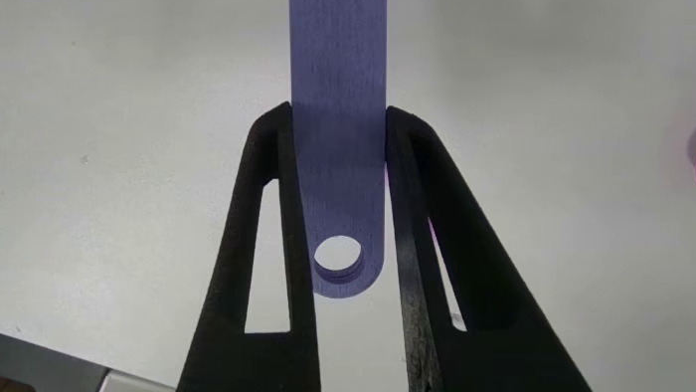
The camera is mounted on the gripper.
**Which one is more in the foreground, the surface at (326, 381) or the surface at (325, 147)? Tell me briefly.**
The surface at (325, 147), it seems.

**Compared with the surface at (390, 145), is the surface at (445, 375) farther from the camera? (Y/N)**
N.

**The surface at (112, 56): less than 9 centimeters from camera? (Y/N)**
N.

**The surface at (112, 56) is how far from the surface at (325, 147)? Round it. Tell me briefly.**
Approximately 8 centimeters.

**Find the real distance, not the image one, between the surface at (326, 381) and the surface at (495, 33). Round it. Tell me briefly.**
They're about 14 centimeters apart.

